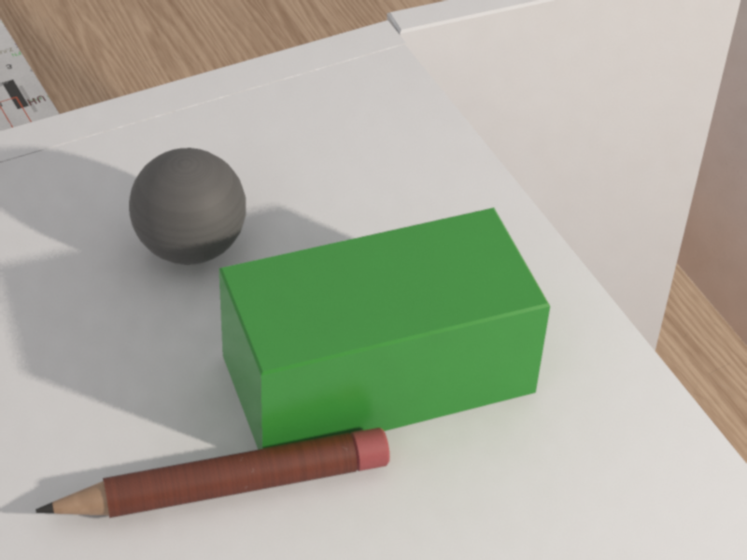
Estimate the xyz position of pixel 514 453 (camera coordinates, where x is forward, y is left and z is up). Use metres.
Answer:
(0.521, -0.045, -0.055)

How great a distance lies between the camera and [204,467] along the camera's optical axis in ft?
1.633

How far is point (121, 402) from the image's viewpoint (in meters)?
0.529

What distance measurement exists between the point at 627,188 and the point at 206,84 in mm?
242

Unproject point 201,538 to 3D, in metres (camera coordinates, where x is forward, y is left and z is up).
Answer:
(0.495, 0.052, -0.077)

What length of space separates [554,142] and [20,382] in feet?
1.002

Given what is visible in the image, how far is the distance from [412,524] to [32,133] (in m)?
0.221

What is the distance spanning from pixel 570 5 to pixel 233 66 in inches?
5.79

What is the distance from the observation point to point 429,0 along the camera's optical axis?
4.507 feet

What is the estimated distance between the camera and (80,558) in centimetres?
48.8

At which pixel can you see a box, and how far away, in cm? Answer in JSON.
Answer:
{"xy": [382, 329], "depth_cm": 49.7}

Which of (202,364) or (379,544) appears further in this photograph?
(202,364)

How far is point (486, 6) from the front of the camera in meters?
0.680

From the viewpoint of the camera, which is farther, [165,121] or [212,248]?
[165,121]

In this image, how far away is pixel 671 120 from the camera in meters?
0.768

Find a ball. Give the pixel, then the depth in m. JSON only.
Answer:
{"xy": [187, 206], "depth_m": 0.544}

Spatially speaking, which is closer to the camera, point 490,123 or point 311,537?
point 311,537

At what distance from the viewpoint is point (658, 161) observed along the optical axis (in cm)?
78.6

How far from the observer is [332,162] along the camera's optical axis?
0.611 meters
